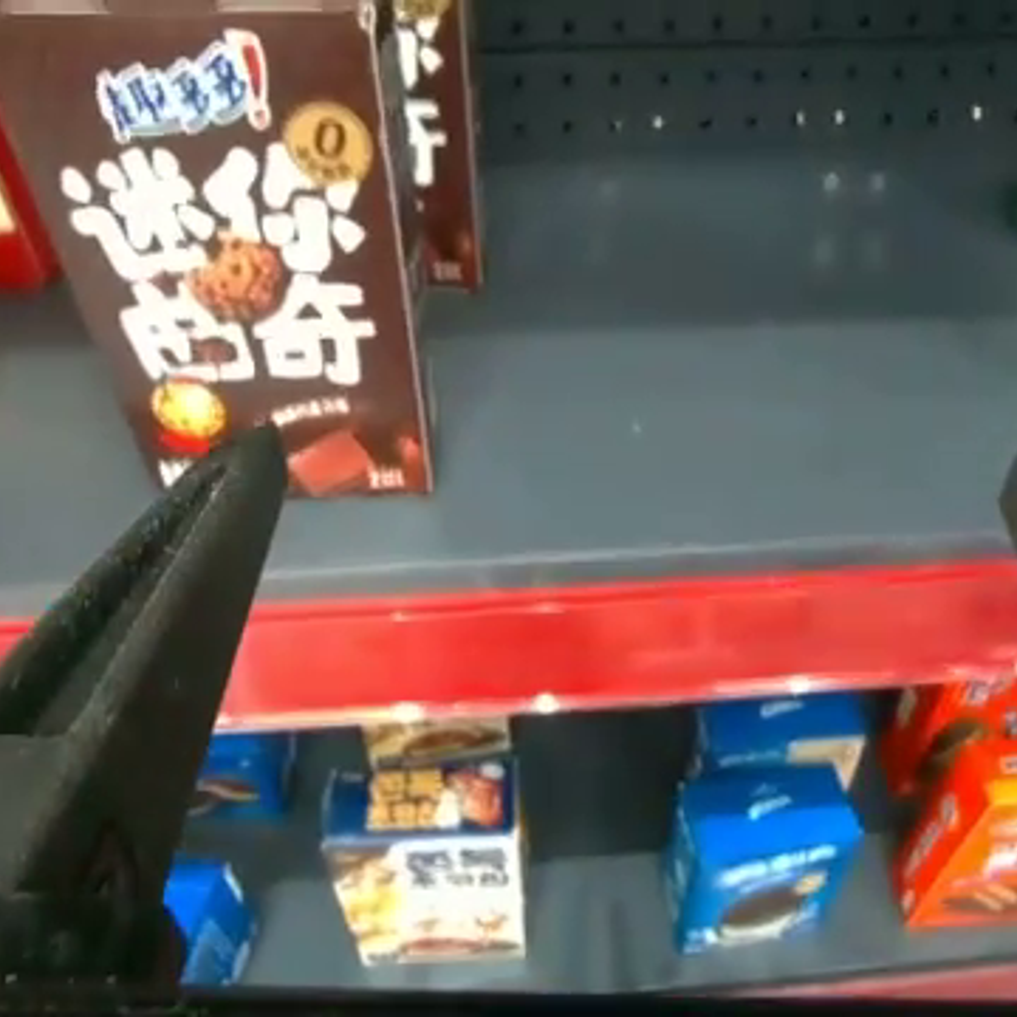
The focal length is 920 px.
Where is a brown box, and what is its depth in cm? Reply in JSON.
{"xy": [210, 139], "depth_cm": 22.5}
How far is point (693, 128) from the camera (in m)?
0.463
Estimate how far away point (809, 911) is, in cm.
60.1
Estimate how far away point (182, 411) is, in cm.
28.4
